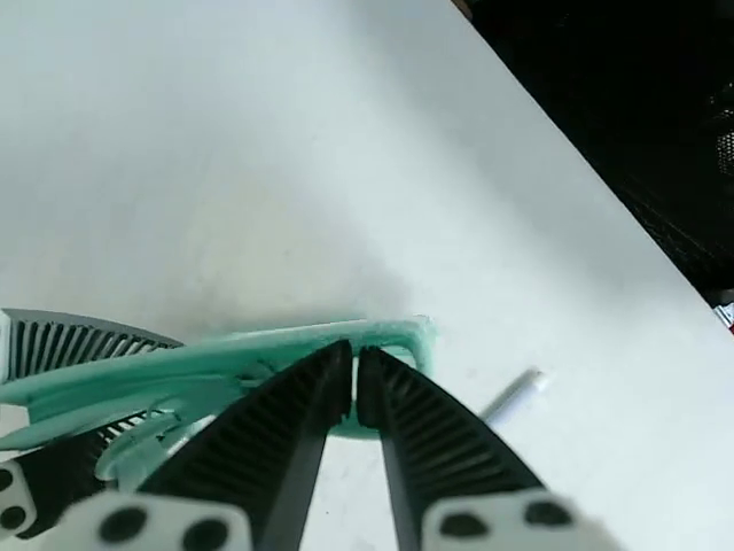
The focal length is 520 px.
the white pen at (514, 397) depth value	38 centimeters
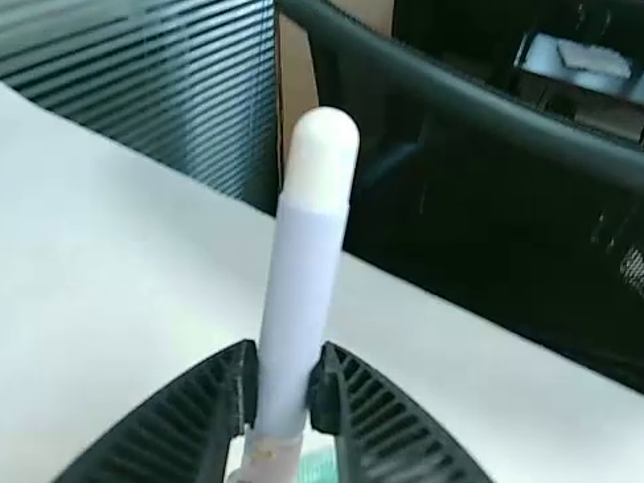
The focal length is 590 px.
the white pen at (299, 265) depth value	12 centimeters
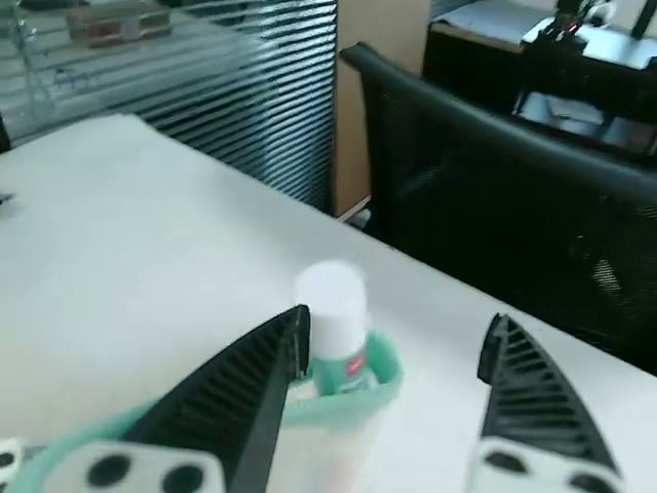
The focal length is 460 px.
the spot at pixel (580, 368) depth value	44 centimeters
